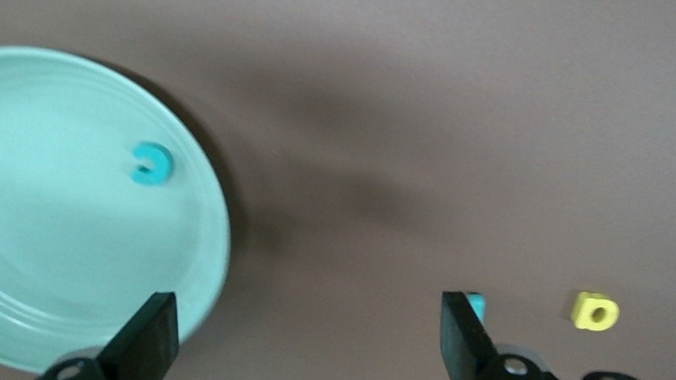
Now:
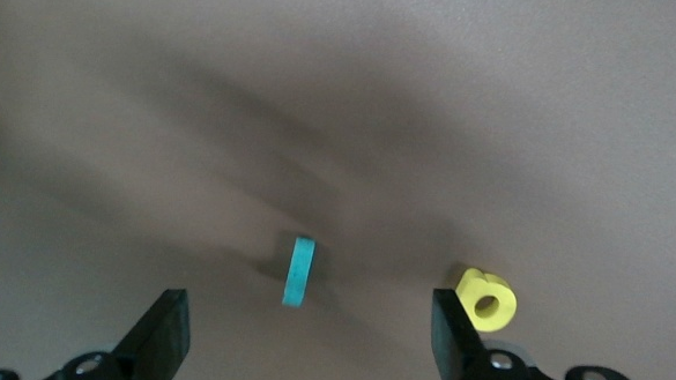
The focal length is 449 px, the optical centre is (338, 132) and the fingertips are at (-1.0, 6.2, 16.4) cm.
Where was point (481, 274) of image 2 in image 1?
[590, 294]
